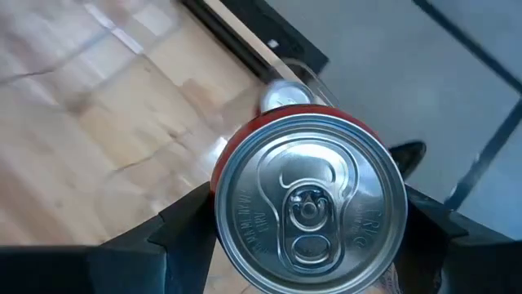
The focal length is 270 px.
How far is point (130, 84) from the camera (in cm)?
36.9
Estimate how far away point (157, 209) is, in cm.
34.3
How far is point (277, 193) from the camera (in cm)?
7.0
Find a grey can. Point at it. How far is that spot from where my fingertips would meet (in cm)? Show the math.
Where the fingertips would meet: at (291, 192), depth ≈ 10.9 cm
Grey can: at (307, 182), depth ≈ 7.0 cm
Forward = object depth − fingertip depth = 7.0 − 10.9 = -3.9 cm
Right of the fingertips ≈ 0.0 cm
Down from the fingertips ≈ -0.9 cm
Distance = √(forward² + right² + down²) = √((-3.9)² + 0.0² + (-0.9)²) = 4.0 cm
